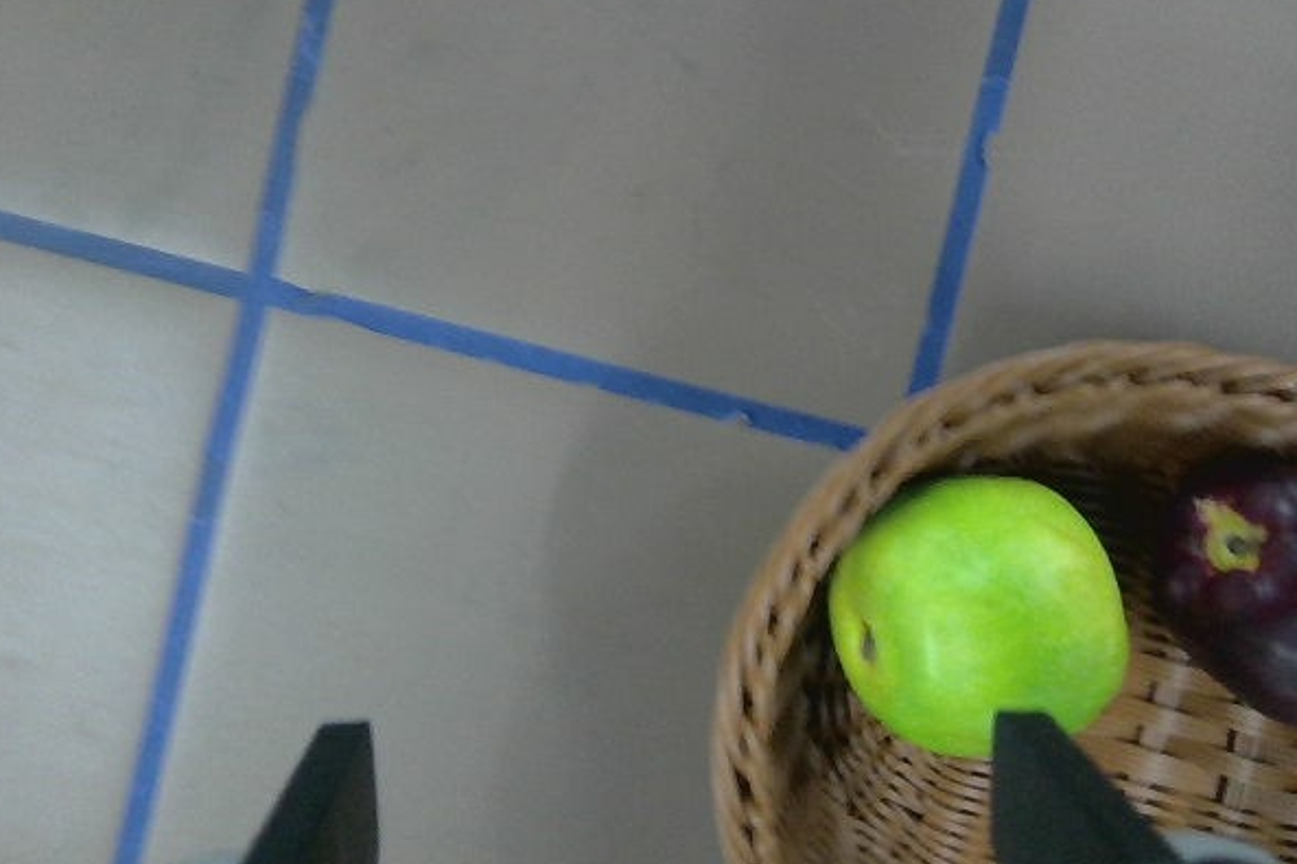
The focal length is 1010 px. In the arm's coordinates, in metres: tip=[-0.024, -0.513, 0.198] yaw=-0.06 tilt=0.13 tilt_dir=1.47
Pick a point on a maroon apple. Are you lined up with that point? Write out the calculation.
Maroon apple: at (1225, 547)
Going straight down, the gripper lands at: (635, 553)
Gap right in the image ≈ 0.171 m
Gap up in the image ≈ 0.008 m
Image right, in the arm's axes = (cos(yaw), sin(yaw)) = (cos(-0.06), sin(-0.06)) = (0.998, -0.060)
Image up, in the arm's axes = (-sin(yaw), cos(yaw)) = (0.060, 0.998)
Move = gap right * image right + gap up * image up = 0.171 * (0.998, -0.060) + 0.008 * (0.060, 0.998) = (0.171, -0.002) m
New position = tip + move = (-0.024, -0.513) + (0.171, -0.002) = (0.147, -0.515) m
Distance to move = sqrt(0.171^2 + (-0.002)^2) = 0.171 m
Lined up (within 0.02 m)? 0.171 >= 0.02, so no
